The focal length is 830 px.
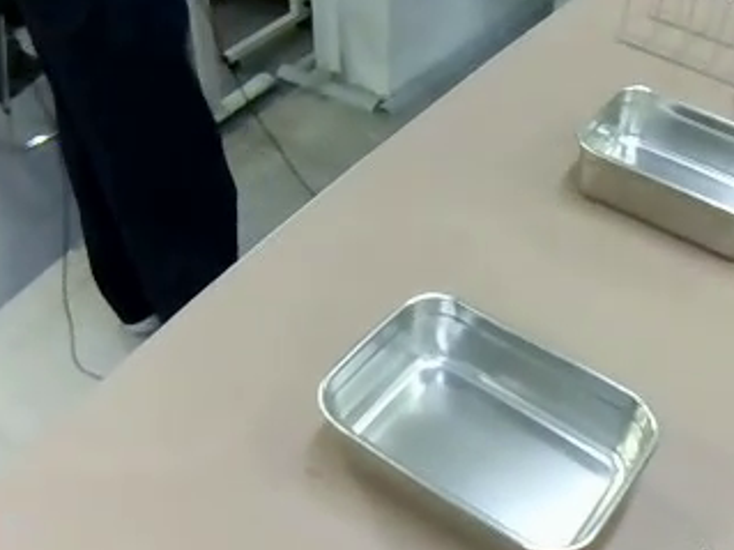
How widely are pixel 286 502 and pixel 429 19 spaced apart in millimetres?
2087

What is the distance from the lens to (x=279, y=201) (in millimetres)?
2113

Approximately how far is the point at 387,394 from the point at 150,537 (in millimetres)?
182

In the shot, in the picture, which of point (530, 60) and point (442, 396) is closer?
point (442, 396)

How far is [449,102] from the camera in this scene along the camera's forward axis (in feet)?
2.670

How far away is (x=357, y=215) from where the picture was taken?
0.688 m

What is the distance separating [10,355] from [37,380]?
0.114m

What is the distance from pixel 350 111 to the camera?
2.399m

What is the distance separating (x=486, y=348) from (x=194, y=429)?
7.96 inches

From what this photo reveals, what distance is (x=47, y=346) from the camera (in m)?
1.808

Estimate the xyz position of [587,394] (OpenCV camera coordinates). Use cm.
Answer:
(13.9, 7.5, 51.1)

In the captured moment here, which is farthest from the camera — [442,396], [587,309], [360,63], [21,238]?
[360,63]

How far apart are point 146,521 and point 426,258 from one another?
29.4 centimetres

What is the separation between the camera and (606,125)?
733 mm

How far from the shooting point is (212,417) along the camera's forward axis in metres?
0.544

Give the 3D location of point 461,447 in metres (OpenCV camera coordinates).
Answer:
(0.060, 0.110, 0.523)

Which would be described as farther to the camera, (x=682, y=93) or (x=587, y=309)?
(x=682, y=93)

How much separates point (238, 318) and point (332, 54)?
1991 millimetres

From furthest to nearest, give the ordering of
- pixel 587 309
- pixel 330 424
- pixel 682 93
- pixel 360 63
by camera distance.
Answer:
pixel 360 63 > pixel 682 93 > pixel 587 309 > pixel 330 424

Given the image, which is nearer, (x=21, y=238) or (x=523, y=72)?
(x=523, y=72)

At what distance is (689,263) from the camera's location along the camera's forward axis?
643 mm

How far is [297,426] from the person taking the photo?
538 millimetres

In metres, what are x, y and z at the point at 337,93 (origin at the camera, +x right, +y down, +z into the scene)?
(-0.095, -0.547, 2.477)
